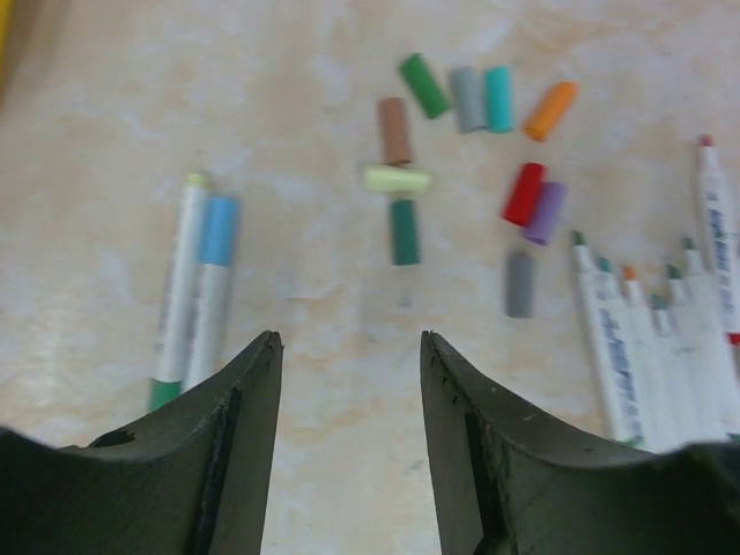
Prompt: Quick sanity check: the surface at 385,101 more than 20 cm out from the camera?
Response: Yep

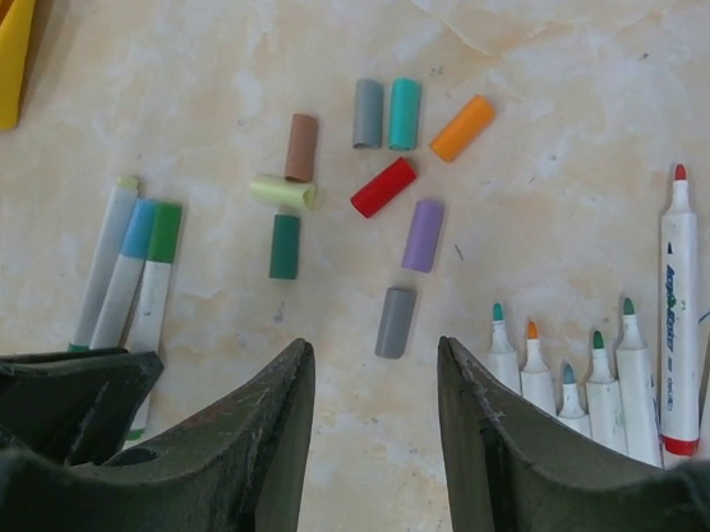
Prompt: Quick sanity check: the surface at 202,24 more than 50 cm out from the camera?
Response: Nope

